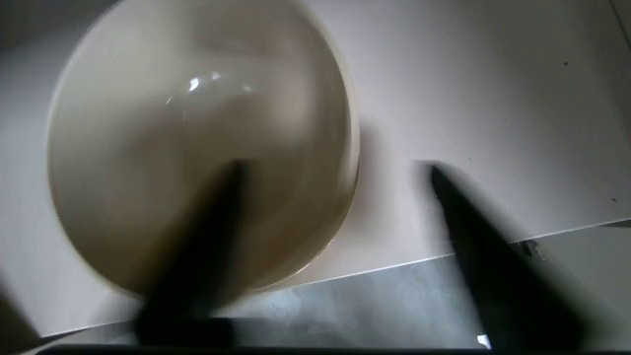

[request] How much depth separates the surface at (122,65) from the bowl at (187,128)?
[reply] about 0.025 m
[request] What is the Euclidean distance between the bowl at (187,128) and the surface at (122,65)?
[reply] about 0.044 m
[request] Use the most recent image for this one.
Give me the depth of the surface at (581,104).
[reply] about 0.192 m
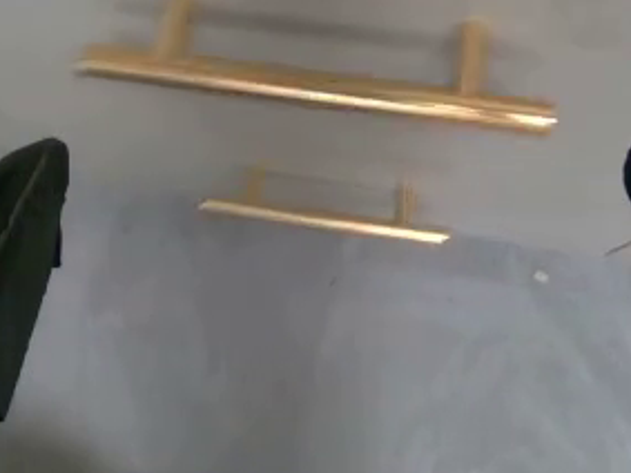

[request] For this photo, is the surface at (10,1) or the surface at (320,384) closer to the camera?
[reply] the surface at (10,1)
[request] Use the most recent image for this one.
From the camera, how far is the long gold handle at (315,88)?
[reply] about 0.244 m
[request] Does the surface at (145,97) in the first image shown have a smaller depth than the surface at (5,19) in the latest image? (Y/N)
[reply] Y
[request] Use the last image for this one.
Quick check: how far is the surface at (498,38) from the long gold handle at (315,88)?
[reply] about 0.066 m
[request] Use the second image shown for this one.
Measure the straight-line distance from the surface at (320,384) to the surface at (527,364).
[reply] about 0.177 m
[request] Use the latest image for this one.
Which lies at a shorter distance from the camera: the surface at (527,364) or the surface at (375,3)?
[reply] the surface at (375,3)
